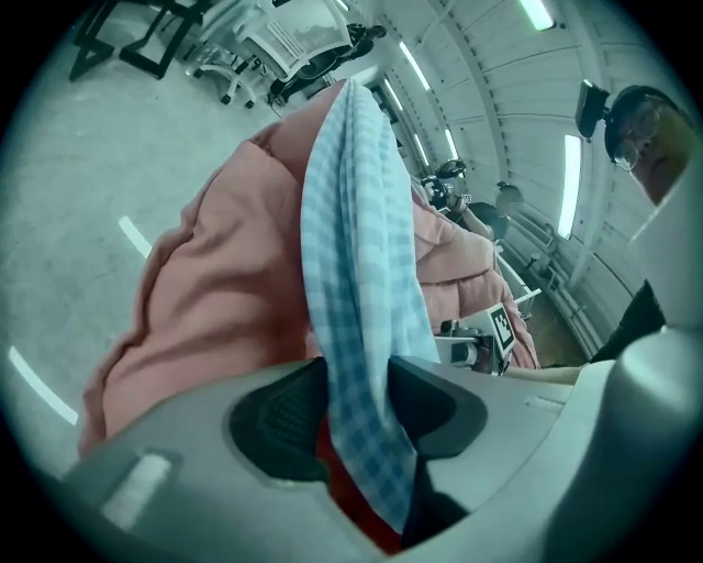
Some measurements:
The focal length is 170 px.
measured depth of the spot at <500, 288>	17.0 in
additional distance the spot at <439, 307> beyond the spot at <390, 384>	13.3 in
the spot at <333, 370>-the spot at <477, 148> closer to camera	the spot at <333, 370>
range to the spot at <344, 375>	4.0 in
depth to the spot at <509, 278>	77.8 in
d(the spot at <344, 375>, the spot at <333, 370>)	0.3 in
